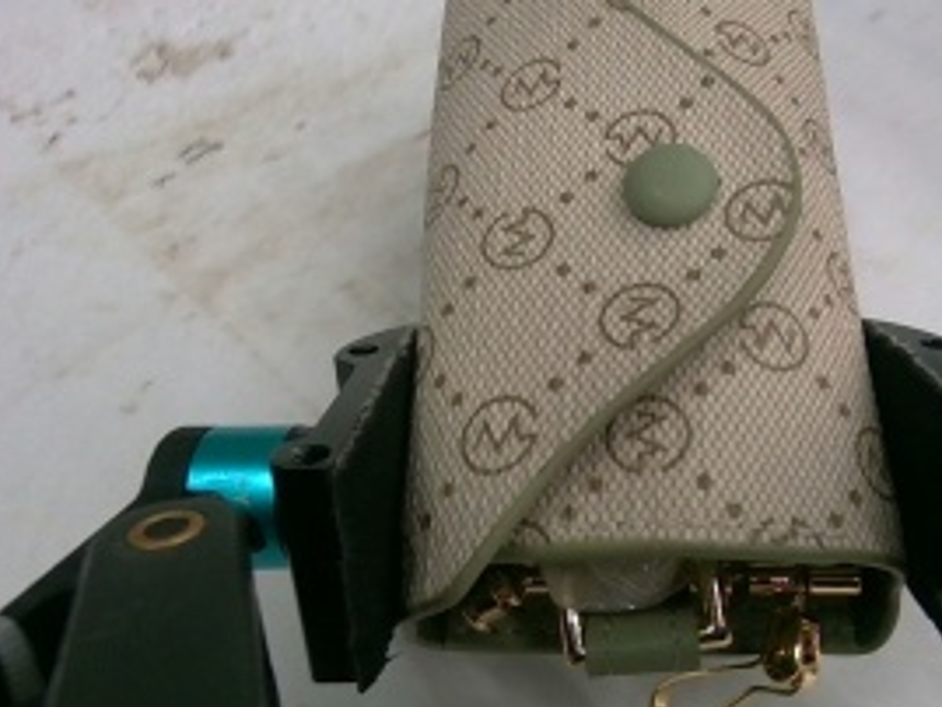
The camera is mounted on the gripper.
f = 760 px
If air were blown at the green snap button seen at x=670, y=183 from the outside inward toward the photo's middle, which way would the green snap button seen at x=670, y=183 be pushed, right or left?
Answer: left
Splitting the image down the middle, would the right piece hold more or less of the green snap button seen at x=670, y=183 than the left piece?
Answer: more
